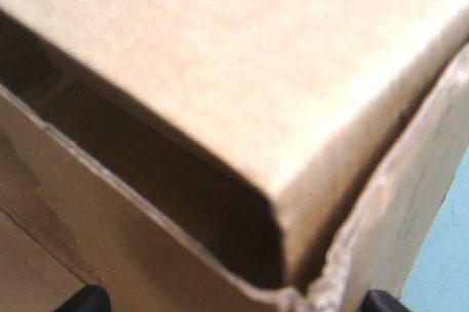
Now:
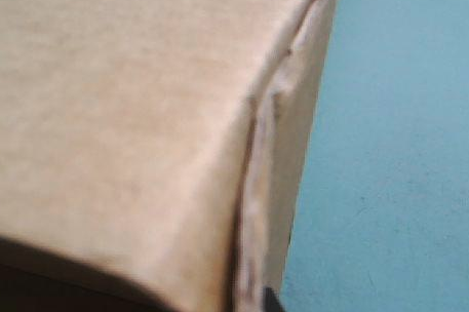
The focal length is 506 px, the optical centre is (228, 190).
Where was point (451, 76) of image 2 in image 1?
out of view
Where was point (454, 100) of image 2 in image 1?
out of view
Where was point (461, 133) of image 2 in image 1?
out of view
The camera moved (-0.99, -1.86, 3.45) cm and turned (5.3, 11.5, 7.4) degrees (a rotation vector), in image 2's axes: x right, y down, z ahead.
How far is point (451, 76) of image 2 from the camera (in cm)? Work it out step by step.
In image 1: out of view, so can't triangulate
Depth ≈ 37.7 cm
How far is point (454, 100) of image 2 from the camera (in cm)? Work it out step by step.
In image 1: out of view, so can't triangulate
Depth ≈ 35.9 cm
